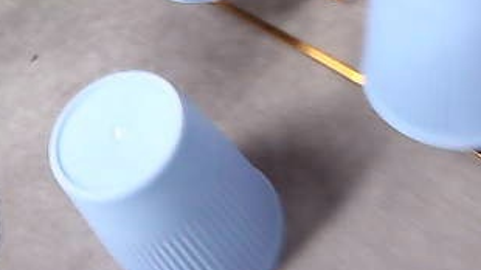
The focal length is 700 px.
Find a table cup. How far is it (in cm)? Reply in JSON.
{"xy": [168, 193], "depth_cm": 25.9}
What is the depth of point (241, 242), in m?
0.301
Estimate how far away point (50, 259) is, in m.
0.367
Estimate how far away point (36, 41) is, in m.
0.465
